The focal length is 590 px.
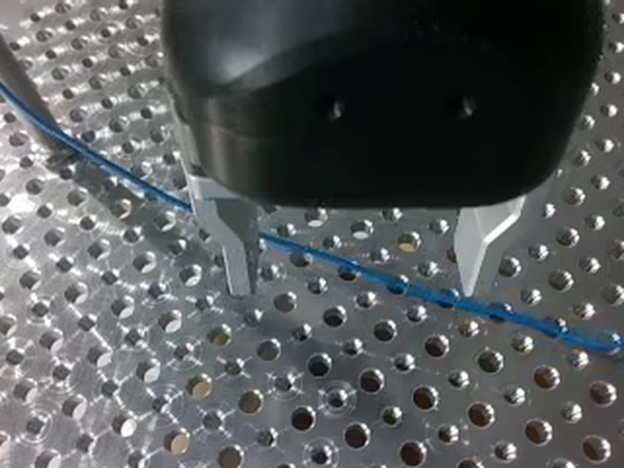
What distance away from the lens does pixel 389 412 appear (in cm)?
21.4

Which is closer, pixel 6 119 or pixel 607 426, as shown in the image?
pixel 607 426

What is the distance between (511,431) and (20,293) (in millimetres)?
194

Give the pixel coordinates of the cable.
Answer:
(404, 287)

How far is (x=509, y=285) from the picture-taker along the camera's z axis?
0.231 metres

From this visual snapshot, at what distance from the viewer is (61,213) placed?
9.94 inches

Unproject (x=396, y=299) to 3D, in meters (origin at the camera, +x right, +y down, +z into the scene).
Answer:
(0.033, 0.026, 0.230)

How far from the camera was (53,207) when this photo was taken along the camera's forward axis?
0.834ft

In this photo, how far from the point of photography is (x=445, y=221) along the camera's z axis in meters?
0.245

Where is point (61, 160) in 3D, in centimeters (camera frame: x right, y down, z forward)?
(-11.1, -3.2, 26.4)

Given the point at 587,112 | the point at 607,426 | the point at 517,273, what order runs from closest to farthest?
1. the point at 607,426
2. the point at 517,273
3. the point at 587,112

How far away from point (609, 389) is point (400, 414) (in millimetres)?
76

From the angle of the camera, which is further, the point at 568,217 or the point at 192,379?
the point at 568,217

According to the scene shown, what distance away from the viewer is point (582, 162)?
0.843 ft

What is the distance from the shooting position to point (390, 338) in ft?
0.753

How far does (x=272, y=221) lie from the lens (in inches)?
9.76

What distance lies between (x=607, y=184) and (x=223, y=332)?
0.563 feet

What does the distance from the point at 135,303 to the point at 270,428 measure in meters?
0.073
